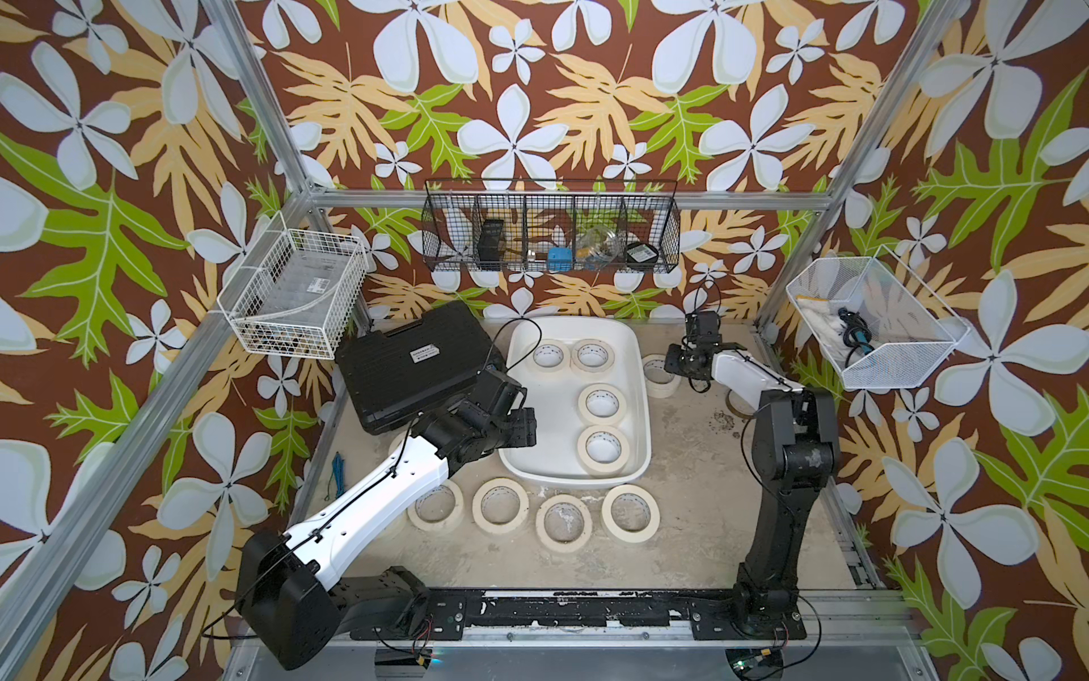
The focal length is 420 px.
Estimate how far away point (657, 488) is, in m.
0.919
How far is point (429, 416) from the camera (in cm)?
56.8
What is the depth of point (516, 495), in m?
0.868
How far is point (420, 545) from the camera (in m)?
0.837
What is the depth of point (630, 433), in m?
0.981
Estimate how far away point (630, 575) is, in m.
0.802
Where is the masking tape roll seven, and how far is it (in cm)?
(501, 505), 88.8 cm
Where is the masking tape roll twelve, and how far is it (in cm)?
(630, 513), 88.0 cm
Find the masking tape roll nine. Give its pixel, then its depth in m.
(564, 521), 0.867 m
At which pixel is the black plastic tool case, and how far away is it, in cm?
(410, 366), 104.4 cm
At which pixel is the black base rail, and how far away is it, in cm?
(710, 611), 76.1 cm
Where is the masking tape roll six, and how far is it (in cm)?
(590, 354), 115.4 cm
